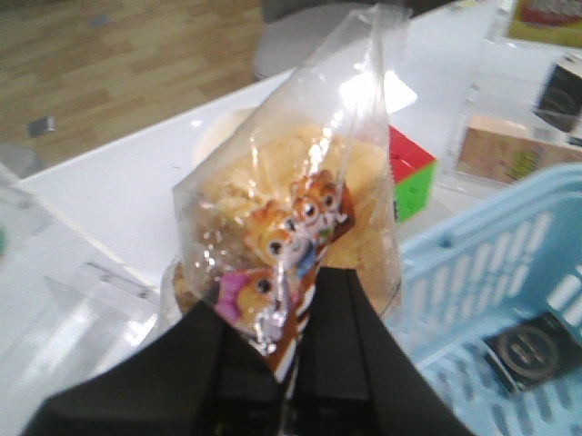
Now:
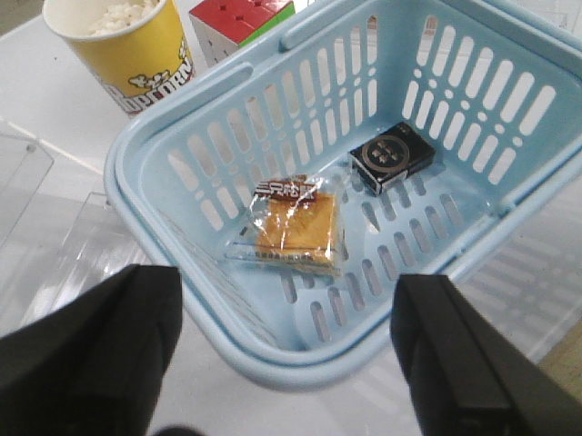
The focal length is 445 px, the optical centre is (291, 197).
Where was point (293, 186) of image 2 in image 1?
hidden
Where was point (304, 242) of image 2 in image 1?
out of view
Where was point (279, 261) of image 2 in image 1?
out of view
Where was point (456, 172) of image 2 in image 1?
out of view
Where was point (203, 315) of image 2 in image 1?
out of view
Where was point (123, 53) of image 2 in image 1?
hidden
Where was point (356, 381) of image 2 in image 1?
out of view
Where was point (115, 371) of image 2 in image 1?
on the gripper
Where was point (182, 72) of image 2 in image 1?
hidden
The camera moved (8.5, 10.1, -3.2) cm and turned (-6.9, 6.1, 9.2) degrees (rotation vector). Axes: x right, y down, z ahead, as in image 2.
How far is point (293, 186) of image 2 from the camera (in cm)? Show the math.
In image 1: hidden, so can't triangulate
Depth by eye ≈ 41.6 cm
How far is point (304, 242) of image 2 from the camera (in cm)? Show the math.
In image 1: out of view, so can't triangulate
Depth by eye ≈ 39.9 cm
